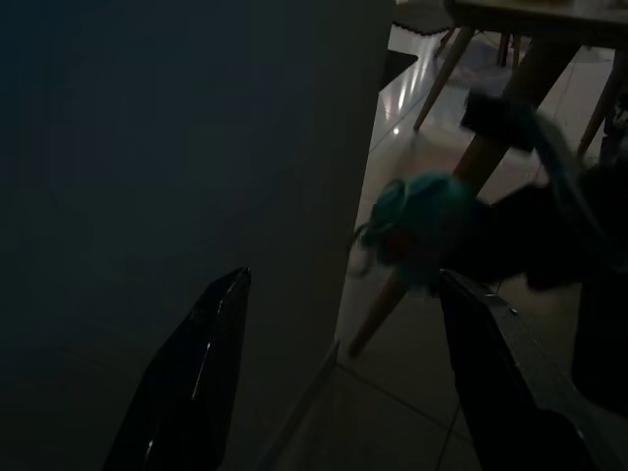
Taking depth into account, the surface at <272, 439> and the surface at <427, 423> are 12.8 inches apart.
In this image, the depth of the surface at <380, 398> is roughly 32.1 inches.
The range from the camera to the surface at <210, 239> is 10.3 inches.
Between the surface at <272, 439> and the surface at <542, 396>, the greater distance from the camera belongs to the surface at <272, 439>.
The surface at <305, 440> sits 30.0 inches from the camera.
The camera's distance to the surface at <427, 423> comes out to 31.2 inches.
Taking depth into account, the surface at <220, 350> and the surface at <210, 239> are 7.4 inches apart.
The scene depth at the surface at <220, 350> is 3.3 inches.
